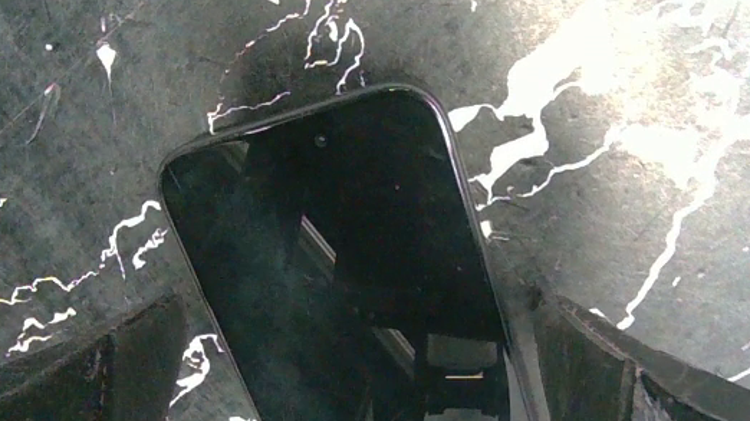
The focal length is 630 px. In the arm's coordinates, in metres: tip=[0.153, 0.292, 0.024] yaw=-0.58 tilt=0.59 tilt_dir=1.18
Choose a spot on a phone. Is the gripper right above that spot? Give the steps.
Phone: pixel (319, 206)
Spot straight below the gripper: (358, 305)
Gap right in the image ≈ -0.008 m
Gap up in the image ≈ 0.025 m
Image right, in the arm's axes = (cos(yaw), sin(yaw)) = (cos(-0.58), sin(-0.58)) = (0.836, -0.548)
Image up, in the arm's axes = (-sin(yaw), cos(yaw)) = (0.548, 0.836)
Move = gap right · image right + gap up · image up = -0.008 · (0.836, -0.548) + 0.025 · (0.548, 0.836) = (0.007, 0.025) m
Target = tip + move = (0.153, 0.292) + (0.007, 0.025) = (0.160, 0.317) m
Length of the move = √(0.007² + 0.025²) = 0.026 m
Lined up (within 0.02 m)? 0.026 ≥ 0.02, so no
